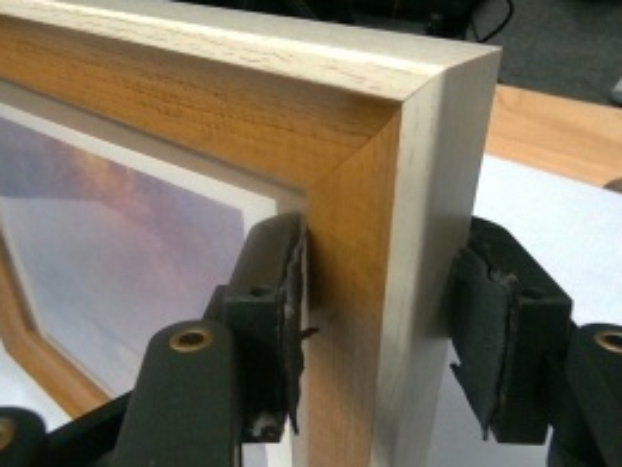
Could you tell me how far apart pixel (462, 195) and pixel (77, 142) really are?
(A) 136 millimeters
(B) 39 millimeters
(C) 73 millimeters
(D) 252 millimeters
(A)
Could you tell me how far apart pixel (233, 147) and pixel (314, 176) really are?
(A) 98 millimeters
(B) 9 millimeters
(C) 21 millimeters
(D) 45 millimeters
(C)
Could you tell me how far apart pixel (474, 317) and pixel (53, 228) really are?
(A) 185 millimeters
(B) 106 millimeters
(A)
